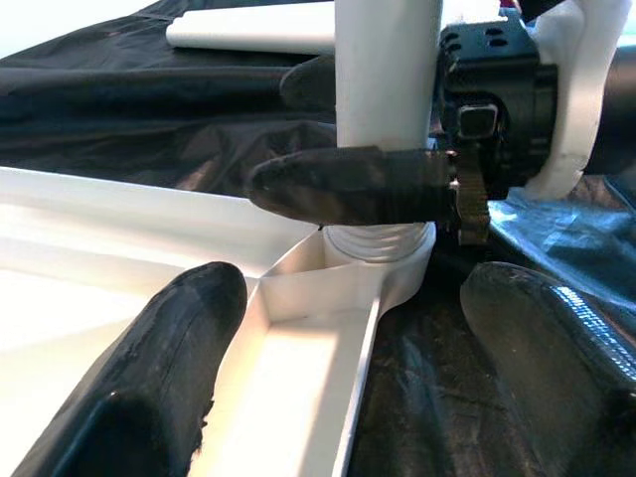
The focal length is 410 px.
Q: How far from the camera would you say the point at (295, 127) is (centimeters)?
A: 28.5 cm
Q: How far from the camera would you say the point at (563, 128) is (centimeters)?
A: 11.5 cm
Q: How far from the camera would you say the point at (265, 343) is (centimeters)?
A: 16.9 cm
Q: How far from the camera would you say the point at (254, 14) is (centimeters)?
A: 45.4 cm
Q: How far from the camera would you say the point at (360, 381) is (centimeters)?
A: 14.2 cm
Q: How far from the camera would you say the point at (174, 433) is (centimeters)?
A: 6.4 cm
